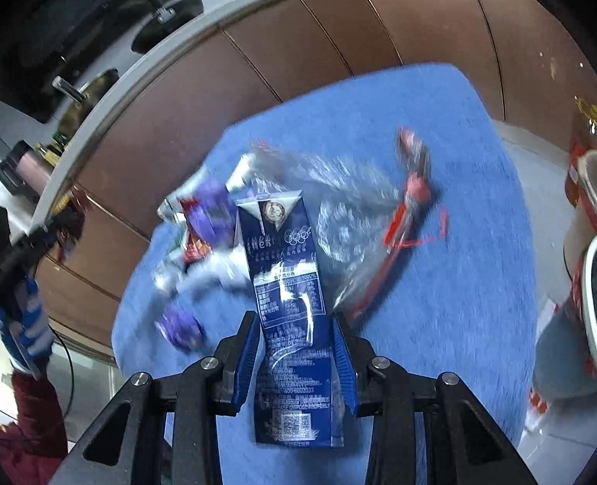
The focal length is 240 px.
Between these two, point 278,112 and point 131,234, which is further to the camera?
point 131,234

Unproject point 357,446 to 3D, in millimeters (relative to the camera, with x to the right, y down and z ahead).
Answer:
(36, 118, 98)

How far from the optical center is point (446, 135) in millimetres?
186

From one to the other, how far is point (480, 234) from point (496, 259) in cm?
2.2

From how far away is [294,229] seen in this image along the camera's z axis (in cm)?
12.2

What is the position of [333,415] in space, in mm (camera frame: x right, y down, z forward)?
(17, 80, 89)

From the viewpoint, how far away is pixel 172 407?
0.058 m

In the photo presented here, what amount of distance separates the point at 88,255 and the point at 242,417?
2.298 feet

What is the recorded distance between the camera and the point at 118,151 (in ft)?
1.498

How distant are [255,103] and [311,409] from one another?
70.8 cm

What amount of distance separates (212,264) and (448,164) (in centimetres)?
23.4

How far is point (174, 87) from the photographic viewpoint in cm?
45.7

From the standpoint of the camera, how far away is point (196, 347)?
0.208 meters

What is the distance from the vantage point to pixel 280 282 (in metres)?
0.115

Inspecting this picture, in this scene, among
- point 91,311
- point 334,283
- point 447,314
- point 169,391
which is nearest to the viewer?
point 169,391

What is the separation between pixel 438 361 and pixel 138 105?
2.354 ft

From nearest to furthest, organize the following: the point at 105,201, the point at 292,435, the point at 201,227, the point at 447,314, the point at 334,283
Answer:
1. the point at 292,435
2. the point at 447,314
3. the point at 334,283
4. the point at 201,227
5. the point at 105,201

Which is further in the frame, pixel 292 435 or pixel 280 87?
pixel 280 87

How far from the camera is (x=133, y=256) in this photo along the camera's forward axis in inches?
23.75

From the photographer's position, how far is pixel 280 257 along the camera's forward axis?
11.9cm

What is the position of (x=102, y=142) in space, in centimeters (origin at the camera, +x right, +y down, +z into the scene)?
(-50.0, -27.1, 41.8)

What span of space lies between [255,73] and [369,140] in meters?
0.518

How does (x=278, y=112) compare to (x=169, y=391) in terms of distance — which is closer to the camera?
(x=169, y=391)
